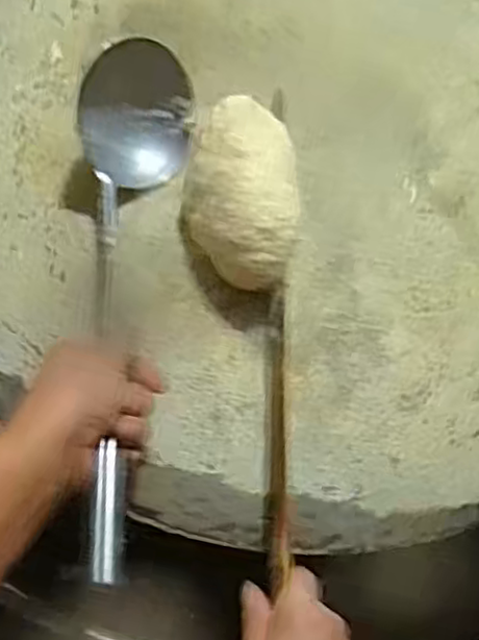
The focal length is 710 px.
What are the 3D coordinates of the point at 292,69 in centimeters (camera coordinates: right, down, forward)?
(3.8, -17.9, 59.7)

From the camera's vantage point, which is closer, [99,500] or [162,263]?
[99,500]

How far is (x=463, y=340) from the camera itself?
0.53 m

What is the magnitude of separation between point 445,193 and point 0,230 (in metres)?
0.33

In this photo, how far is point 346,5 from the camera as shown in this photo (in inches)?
24.52

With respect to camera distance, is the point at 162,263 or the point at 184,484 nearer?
the point at 184,484

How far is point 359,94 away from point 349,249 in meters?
0.12

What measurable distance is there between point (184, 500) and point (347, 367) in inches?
5.89

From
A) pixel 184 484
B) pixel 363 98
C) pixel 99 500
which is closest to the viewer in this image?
pixel 99 500

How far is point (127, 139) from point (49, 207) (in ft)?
0.25

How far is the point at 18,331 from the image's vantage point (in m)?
0.51

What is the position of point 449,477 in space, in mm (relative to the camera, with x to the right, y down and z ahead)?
(145, 111, 488)

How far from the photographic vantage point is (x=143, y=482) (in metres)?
0.47

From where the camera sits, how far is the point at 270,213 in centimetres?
49.0

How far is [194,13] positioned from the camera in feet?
2.04

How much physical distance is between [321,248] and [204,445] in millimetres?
168

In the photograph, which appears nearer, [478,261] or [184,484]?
[184,484]

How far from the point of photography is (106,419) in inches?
15.24

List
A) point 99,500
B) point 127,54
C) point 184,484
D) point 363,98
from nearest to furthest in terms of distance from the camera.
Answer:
1. point 99,500
2. point 184,484
3. point 127,54
4. point 363,98

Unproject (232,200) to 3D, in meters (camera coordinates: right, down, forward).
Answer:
(-0.006, -0.072, 0.494)

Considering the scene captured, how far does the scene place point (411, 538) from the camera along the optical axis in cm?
46.6

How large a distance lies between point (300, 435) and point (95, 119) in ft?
0.84

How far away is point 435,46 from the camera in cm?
62.5
